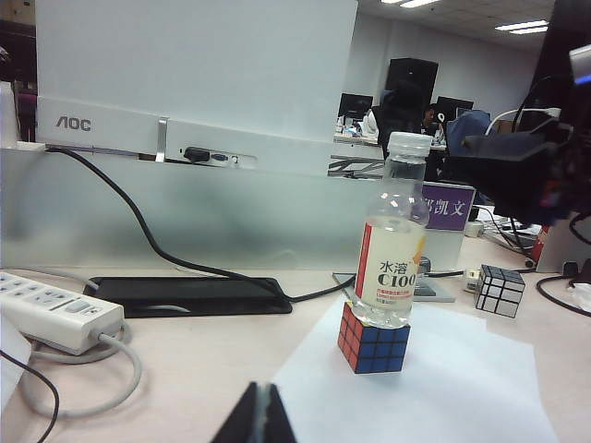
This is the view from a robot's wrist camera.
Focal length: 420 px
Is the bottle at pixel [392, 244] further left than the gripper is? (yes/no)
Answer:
no
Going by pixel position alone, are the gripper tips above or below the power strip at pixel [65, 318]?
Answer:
below
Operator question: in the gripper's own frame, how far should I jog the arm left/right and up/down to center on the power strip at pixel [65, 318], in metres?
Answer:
left 0.220, then down 0.195
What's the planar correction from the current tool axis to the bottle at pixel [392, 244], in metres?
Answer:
right 0.096, then down 0.143
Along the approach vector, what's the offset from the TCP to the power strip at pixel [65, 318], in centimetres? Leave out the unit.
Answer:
24.0
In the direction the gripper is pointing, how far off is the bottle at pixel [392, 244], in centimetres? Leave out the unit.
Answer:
29.3
